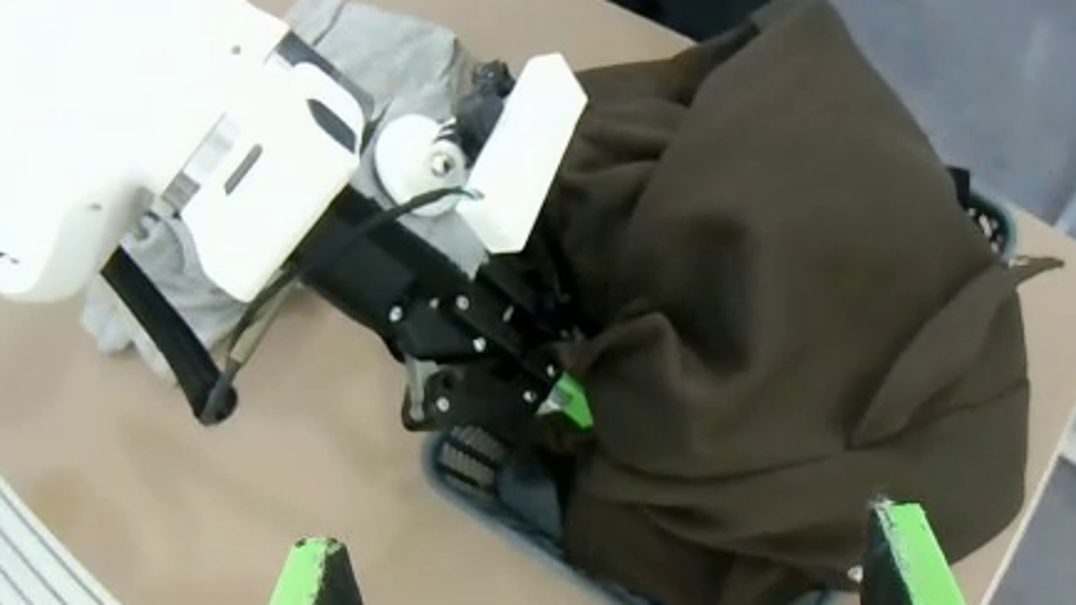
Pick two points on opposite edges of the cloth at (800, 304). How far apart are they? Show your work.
Physical size ≈ 20.0 cm
Opposite edges: (587, 319), (1015, 289)
Size in the image = sqrt((1015 - 587)^2 + (319 - 289)^2) = 429 px
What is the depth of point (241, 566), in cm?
56.3
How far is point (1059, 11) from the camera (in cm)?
173.7
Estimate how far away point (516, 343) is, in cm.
39.9
